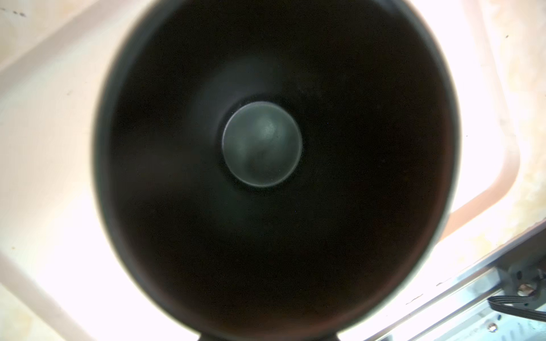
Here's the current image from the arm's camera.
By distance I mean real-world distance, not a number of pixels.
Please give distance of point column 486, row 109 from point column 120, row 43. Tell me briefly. Roughly 27.9 cm.
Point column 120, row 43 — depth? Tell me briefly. I'd estimate 12.1 cm.
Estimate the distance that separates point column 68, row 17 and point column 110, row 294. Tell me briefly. roughly 18.5 cm
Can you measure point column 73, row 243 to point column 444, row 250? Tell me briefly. I'd say 31.7 cm.
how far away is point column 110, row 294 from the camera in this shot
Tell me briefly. Its depth is about 15.1 cm.
